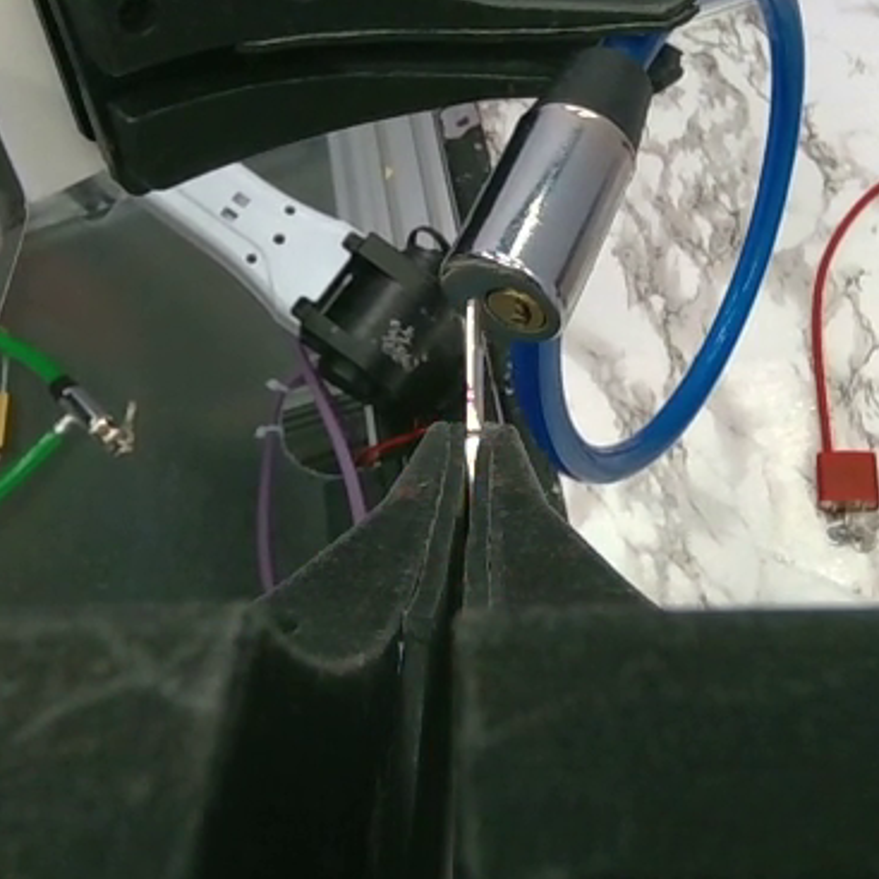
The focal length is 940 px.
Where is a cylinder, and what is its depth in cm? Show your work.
Position in the image: (540, 223)
Endpoints: (498, 163), (612, 219)
Apparent size = sqrt((612 - 498)^2 + (219 - 163)^2) = 127 px
True size ≈ 2.3 cm
Distance = focal length * true size / apparent size = 940 * 2.3 / 127 = 17.0 cm
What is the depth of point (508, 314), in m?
0.17
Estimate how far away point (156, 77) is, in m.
0.20
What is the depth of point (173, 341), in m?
0.71
